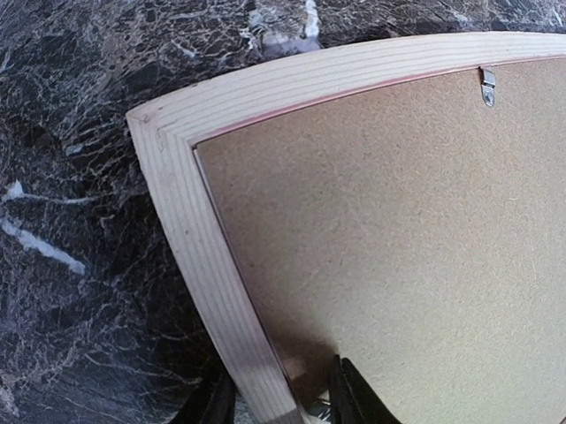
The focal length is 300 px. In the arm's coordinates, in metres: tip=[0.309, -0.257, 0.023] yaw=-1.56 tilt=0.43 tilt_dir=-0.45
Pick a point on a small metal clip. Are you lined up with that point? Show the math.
Small metal clip: at (488, 79)
Spot straight below the gripper: (282, 373)
Offset right in the image ≈ 0.092 m
Offset up in the image ≈ 0.110 m
Image right, in the arm's axes = (cos(yaw), sin(yaw)) = (cos(-1.56), sin(-1.56)) = (0.011, -1.000)
Image up, in the arm's axes = (-sin(yaw), cos(yaw)) = (1.000, 0.011)
Move = offset right · image right + offset up · image up = 0.092 · (0.011, -1.000) + 0.110 · (1.000, 0.011) = (0.111, -0.091) m
Target = tip + move = (0.309, -0.257) + (0.111, -0.091) = (0.420, -0.348) m
Length of the move = √(0.111² + (-0.091)²) = 0.144 m
Lined up (within 0.02 m)? 0.144 ≥ 0.02, so no
